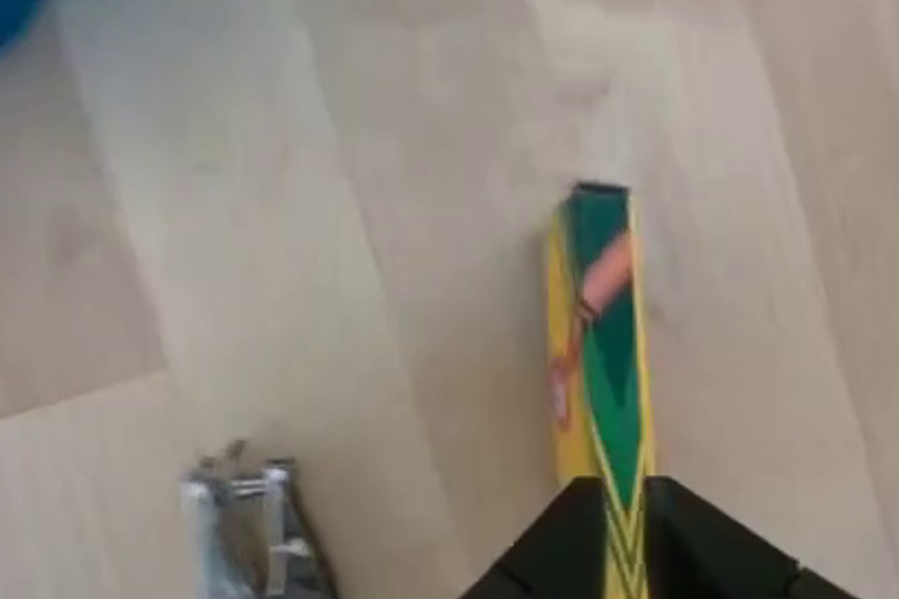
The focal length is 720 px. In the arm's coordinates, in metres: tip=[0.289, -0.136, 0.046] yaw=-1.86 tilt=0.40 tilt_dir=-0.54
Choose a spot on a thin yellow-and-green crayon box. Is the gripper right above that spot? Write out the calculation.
Thin yellow-and-green crayon box: at (600, 379)
Spot straight below the gripper: (577, 471)
Error right in the image ~ -0.003 m
Error up in the image ~ 0.019 m
Image right, in the arm's axes = (cos(yaw), sin(yaw)) = (cos(-1.86), sin(-1.86)) = (-0.285, -0.958)
Image up, in the arm's axes = (-sin(yaw), cos(yaw)) = (0.958, -0.285)
Move = error right * image right + error up * image up = -0.003 * (-0.285, -0.958) + 0.019 * (0.958, -0.285) = (0.019, -0.003) m
New position = tip + move = (0.289, -0.136) + (0.019, -0.003) = (0.308, -0.139) m
Distance to move = sqrt(0.019**2 + (-0.003)**2) = 0.019 m
Lined up (within 0.02 m)? 0.019 < 0.02, so yes
